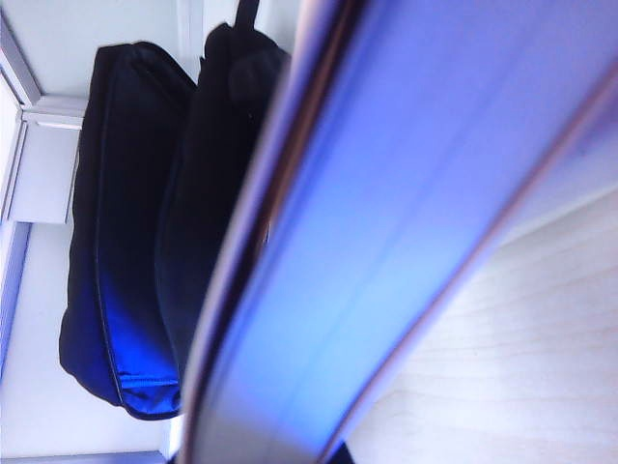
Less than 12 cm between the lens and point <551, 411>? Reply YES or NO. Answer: NO
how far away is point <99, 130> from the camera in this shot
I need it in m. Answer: 0.323
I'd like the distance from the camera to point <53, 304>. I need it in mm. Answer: 700
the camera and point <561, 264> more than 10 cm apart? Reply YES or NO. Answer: YES
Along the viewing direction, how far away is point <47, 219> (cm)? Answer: 71.9
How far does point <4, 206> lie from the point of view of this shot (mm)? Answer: 709
